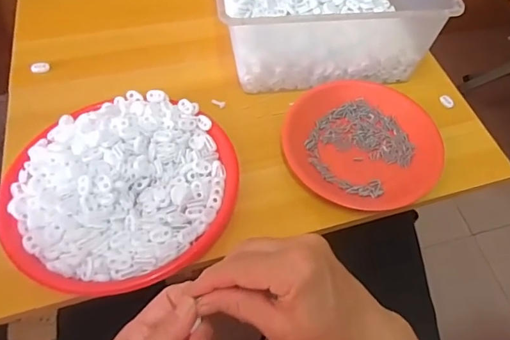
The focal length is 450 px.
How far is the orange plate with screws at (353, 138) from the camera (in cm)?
58.0
